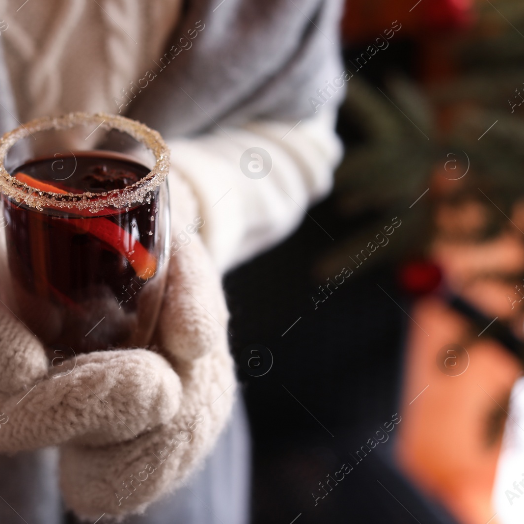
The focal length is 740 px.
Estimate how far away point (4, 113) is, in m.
0.429
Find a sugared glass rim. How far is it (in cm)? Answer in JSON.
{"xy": [85, 197], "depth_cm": 30.7}
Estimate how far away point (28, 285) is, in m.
0.341
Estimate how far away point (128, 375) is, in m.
0.329
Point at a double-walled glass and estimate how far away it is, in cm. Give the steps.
Location: (83, 229)
Endpoints: (74, 113), (93, 349)
Apparent size = √((93 − 74)² + (349 − 113)²) = 237 px
True size ≈ 10.8 cm
Depth = focal length × true size / apparent size = 740 × 10.8 / 237 = 33.7 cm
